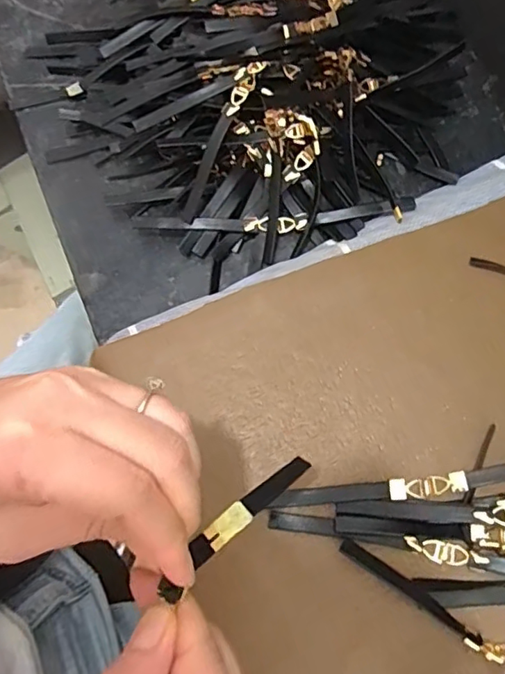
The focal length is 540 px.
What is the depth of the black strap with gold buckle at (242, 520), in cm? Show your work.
Edge pixels: (297, 457), (159, 597)
Real size ≈ 8.9 cm
Size in the image = √((297 - 159)² + (597 - 457)²) = 197 px
Distance from the camera = focal length · real size / size in the image = 540 · 8.9 / 197 = 24.4 cm
